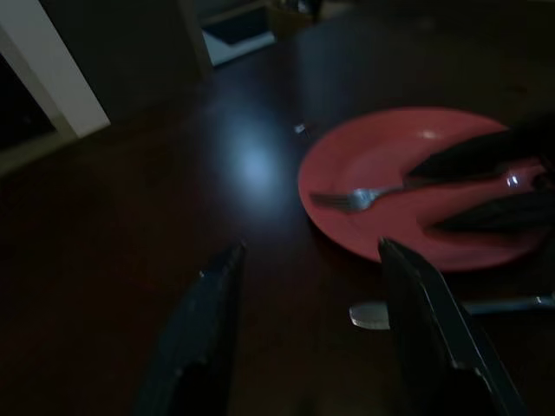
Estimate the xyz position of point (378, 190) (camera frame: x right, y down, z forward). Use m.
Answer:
(0.082, -0.015, 0.313)

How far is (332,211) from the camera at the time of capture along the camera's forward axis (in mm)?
298

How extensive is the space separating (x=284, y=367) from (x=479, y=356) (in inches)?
6.81

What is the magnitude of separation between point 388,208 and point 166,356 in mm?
256

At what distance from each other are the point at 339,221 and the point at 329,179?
0.06m

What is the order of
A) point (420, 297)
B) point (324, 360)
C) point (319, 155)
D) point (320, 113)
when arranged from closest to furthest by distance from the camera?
point (420, 297) < point (324, 360) < point (319, 155) < point (320, 113)

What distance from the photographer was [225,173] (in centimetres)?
38.3

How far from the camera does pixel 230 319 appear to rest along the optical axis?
0.08m

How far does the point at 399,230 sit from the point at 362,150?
0.363 ft

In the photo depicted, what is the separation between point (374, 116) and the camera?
1.247ft

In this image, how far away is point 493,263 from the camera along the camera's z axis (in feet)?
0.73

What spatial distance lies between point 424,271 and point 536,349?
0.17 metres

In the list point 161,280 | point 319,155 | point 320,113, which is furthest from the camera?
point 320,113

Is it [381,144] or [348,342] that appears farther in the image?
[381,144]

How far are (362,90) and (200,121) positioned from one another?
0.22 metres

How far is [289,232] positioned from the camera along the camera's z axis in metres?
0.30

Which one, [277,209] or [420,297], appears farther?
[277,209]

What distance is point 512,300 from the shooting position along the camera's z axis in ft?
0.72

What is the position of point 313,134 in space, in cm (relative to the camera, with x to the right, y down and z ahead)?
(3.3, -8.2, 40.7)

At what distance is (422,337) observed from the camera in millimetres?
76

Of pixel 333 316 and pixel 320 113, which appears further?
pixel 320 113

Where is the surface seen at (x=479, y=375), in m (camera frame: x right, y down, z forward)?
(0.035, 0.030, 0.064)

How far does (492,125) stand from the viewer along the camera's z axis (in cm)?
33.7
